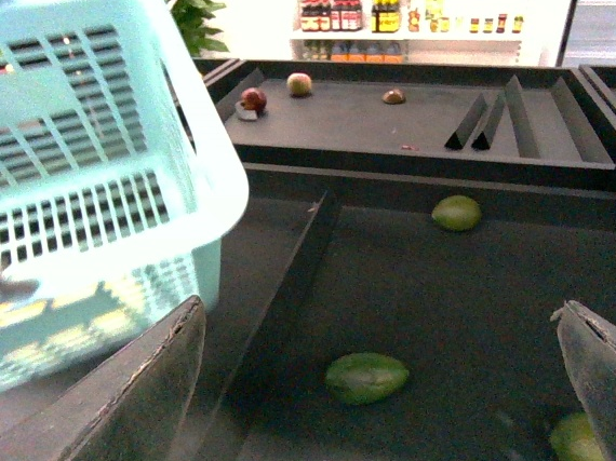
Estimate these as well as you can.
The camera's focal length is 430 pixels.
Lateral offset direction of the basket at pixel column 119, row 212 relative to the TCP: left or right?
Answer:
left
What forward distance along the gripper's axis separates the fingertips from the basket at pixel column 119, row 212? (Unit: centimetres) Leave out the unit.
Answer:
30.8
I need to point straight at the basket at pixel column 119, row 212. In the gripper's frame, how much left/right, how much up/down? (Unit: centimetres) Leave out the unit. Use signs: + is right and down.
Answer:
[-24.3, 14.6]
